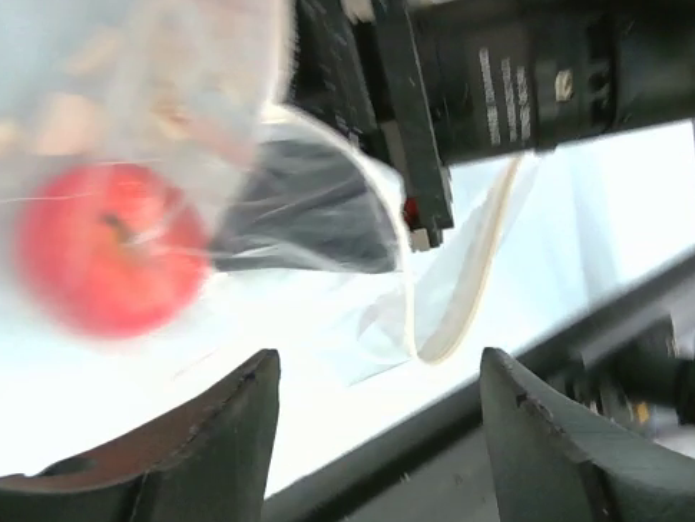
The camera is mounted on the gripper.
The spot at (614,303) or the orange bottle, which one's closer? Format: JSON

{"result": null}

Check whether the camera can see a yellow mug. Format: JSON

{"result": false}

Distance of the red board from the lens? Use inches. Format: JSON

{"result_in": null}

